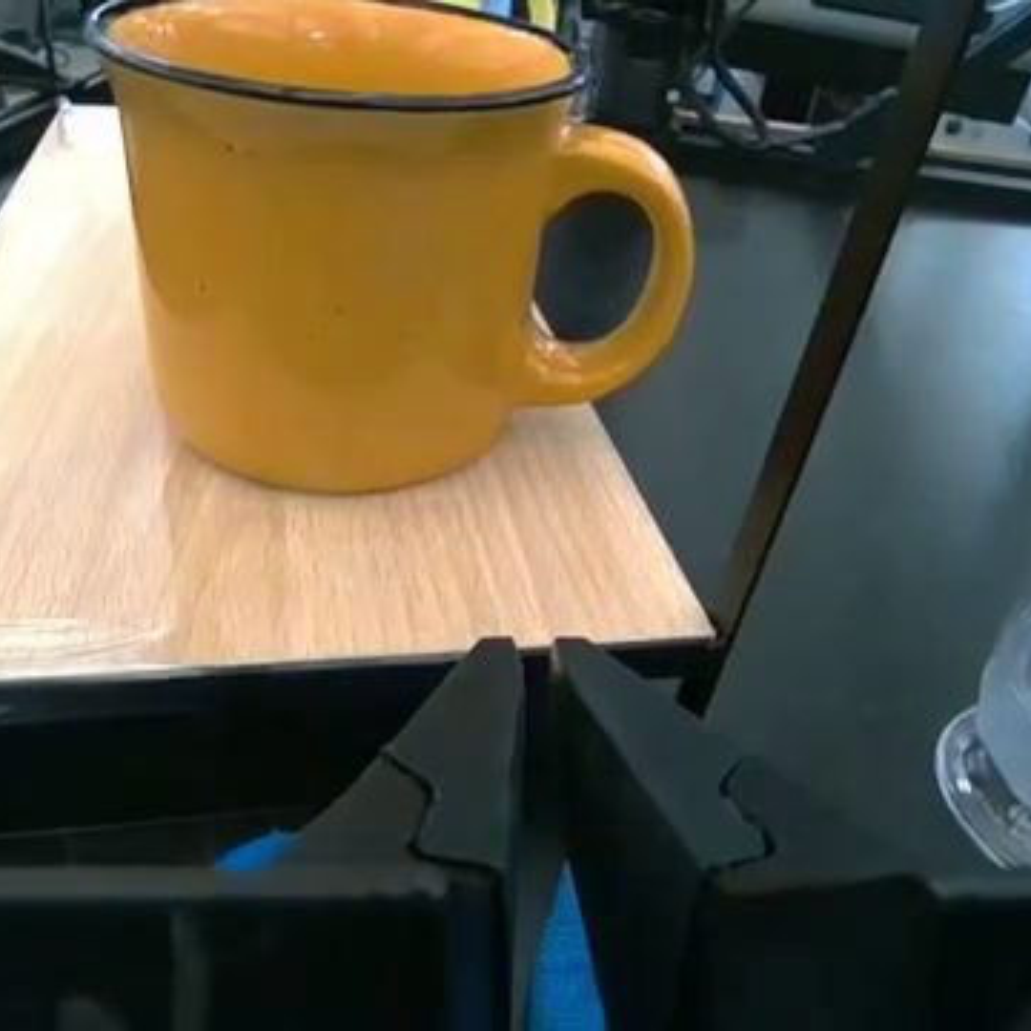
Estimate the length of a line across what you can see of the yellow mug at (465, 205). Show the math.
Physical span ≈ 12.2 cm
Endpoints: (140, 265), (667, 169)
Apparent span = √((667 − 140)² + (265 − 169)²) = 536 px
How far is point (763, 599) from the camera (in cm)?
28.1
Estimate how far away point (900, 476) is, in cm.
33.9
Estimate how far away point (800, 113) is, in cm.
83.9
